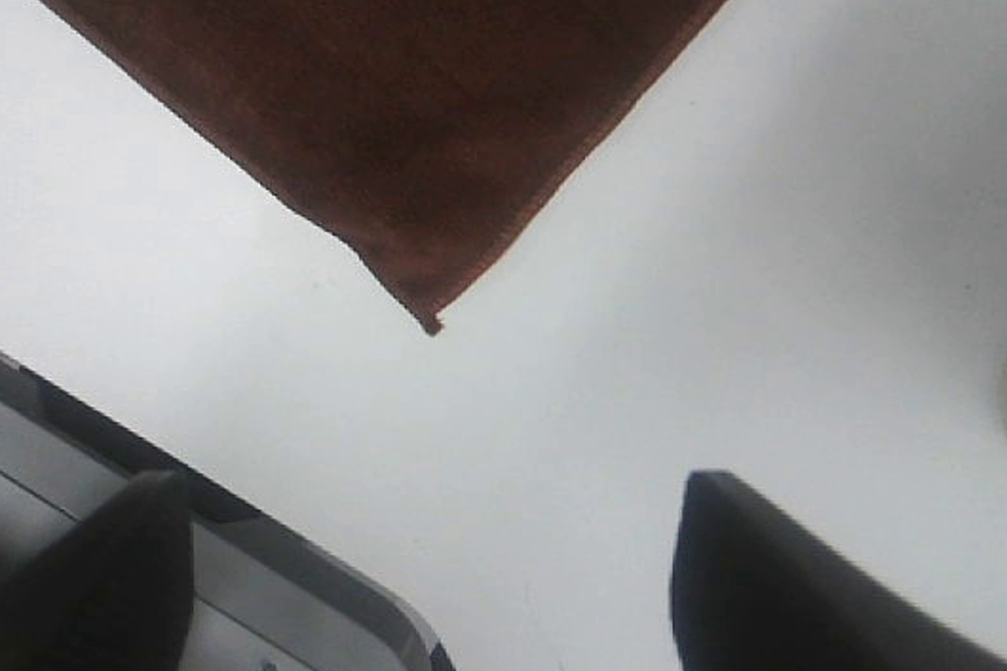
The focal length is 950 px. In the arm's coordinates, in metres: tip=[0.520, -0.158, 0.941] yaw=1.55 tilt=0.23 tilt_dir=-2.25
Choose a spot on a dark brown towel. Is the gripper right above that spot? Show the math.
Dark brown towel: pixel (407, 46)
Spot straight below the gripper: (529, 262)
Gap right in the image ≈ -0.039 m
Gap up in the image ≈ 0.067 m
Image right, in the arm's axes = (cos(yaw), sin(yaw)) = (cos(1.55), sin(1.55)) = (0.021, 1.000)
Image up, in the arm's axes = (-sin(yaw), cos(yaw)) = (-1.000, 0.021)
Move = gap right × image right + gap up × image up = -0.039 × (0.021, 1.000) + 0.067 × (-1.000, 0.021) = (-0.068, -0.038) m
New position = tip + move = (0.520, -0.158) + (-0.068, -0.038) = (0.452, -0.196) m
Length of the move = √((-0.068)² + (-0.038)²) = 0.078 m
Lined up (within 0.02 m)? 0.078 ≥ 0.02, so no
